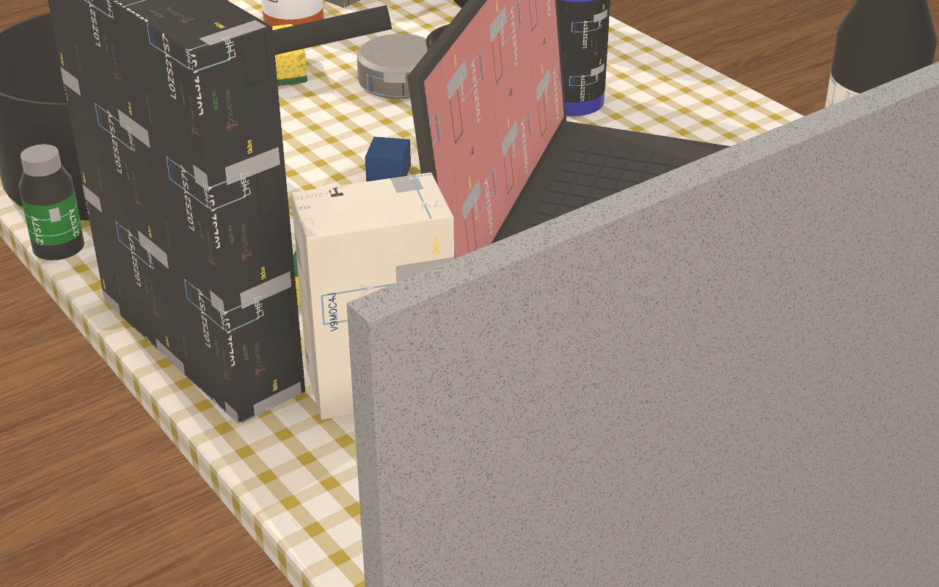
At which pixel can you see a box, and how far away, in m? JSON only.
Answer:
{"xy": [188, 187], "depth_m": 0.919}

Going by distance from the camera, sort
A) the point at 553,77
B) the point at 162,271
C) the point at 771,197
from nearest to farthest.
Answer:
the point at 771,197 → the point at 162,271 → the point at 553,77

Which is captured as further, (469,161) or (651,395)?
(469,161)

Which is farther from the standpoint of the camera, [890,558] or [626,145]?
[626,145]

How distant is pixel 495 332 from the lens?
71.6cm

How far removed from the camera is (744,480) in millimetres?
943

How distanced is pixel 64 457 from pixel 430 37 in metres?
1.068

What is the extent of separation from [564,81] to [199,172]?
0.552 meters

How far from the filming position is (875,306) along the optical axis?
3.073 ft

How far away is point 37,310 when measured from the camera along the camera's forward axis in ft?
7.702

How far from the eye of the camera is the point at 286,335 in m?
1.000

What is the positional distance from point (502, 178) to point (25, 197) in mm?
392

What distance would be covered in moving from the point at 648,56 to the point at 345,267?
655 mm

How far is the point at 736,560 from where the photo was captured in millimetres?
990

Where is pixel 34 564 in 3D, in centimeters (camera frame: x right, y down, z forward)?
(-58.0, 36.1, 187.9)

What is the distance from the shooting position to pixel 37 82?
4.365ft

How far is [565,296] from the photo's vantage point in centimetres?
73.6

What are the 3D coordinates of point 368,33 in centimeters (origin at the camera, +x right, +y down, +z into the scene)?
(-9.0, -23.1, 125.2)

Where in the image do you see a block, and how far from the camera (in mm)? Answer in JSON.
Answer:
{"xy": [387, 158], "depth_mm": 1263}
